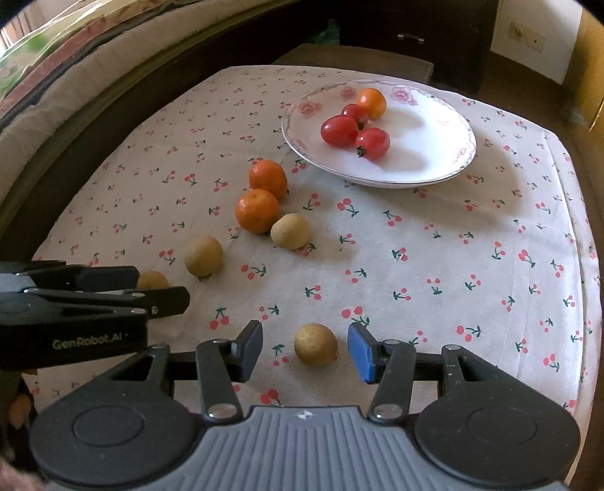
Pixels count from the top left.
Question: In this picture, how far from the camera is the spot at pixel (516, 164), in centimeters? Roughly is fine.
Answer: 23 cm.

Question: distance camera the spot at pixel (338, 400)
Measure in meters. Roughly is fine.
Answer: 0.16 m.

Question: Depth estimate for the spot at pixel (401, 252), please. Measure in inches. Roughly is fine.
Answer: 8 in.

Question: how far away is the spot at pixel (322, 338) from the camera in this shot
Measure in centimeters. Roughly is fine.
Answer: 16 cm.

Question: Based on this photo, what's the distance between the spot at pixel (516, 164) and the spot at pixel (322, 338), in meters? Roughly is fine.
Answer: 0.28 m.

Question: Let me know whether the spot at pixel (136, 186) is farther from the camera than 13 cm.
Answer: Yes.

